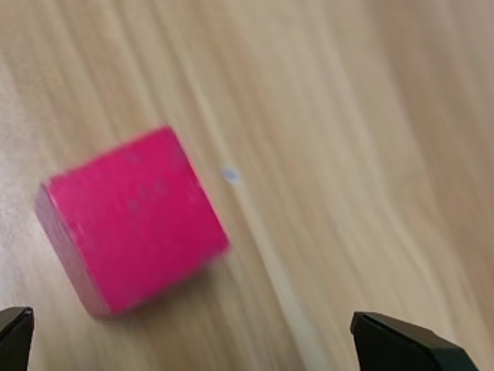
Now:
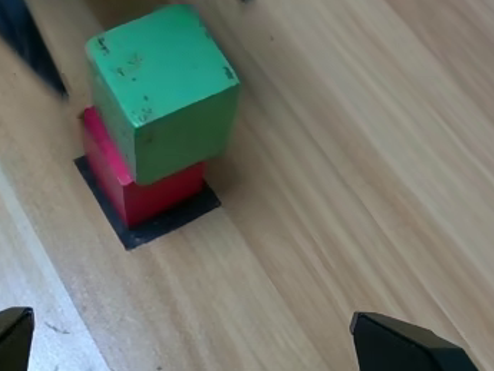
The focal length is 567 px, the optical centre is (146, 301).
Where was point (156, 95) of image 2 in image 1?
out of view
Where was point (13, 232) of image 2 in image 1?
out of view
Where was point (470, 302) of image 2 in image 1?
out of view
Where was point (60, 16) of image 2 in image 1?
out of view
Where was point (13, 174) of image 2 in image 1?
out of view
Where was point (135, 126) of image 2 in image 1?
out of view
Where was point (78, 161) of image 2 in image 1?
out of view
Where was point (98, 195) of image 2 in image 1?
out of view
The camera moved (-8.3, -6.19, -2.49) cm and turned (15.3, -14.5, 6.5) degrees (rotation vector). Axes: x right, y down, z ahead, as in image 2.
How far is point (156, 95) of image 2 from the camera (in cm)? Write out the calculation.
Same point in image 1: out of view, so can't triangulate
Depth by eye ≈ 18.9 cm
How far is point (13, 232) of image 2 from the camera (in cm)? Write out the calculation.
Same point in image 1: out of view, so can't triangulate
Depth by eye ≈ 25.2 cm
